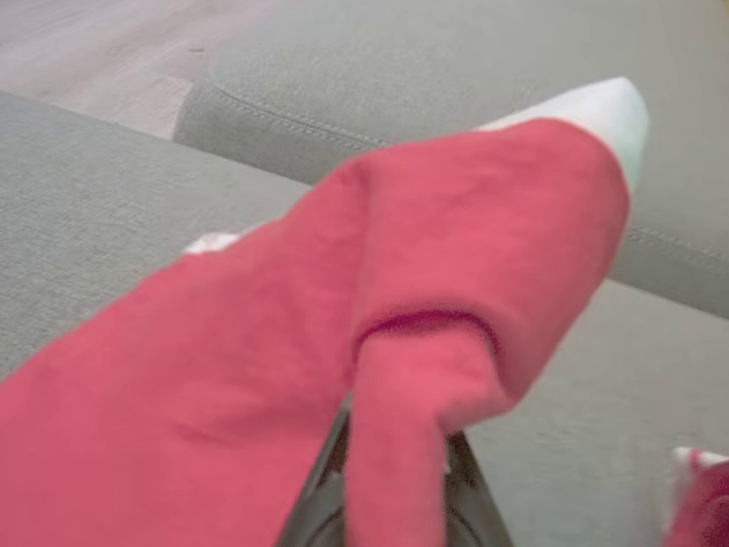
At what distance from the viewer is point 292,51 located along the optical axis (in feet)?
1.66

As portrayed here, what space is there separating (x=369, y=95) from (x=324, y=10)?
154mm

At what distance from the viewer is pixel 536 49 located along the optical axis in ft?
1.83

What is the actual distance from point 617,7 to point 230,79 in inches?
19.72

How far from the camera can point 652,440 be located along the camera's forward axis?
20.9 centimetres

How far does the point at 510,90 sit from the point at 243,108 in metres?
0.22

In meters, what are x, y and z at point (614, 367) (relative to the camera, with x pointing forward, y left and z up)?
(0.241, -0.109, -0.040)

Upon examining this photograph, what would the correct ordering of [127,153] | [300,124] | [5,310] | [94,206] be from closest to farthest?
[5,310]
[94,206]
[127,153]
[300,124]

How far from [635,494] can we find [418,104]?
13.97 inches

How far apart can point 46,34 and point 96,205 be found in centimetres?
122.9

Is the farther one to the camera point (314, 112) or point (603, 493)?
point (314, 112)

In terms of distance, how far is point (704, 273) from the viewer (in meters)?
0.41

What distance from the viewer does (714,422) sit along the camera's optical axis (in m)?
0.22

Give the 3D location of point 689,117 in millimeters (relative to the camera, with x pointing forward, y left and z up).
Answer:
(527, -295, 141)

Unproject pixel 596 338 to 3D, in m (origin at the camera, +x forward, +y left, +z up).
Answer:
(0.256, -0.107, -0.030)

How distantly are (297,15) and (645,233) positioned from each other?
1.214 feet

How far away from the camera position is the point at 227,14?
1.49m

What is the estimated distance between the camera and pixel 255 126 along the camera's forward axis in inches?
18.51

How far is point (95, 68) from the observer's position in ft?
3.89

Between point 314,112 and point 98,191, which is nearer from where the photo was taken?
point 98,191

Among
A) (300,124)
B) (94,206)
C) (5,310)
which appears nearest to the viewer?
(5,310)

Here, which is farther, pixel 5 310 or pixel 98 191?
pixel 98 191

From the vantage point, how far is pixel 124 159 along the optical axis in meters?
0.30
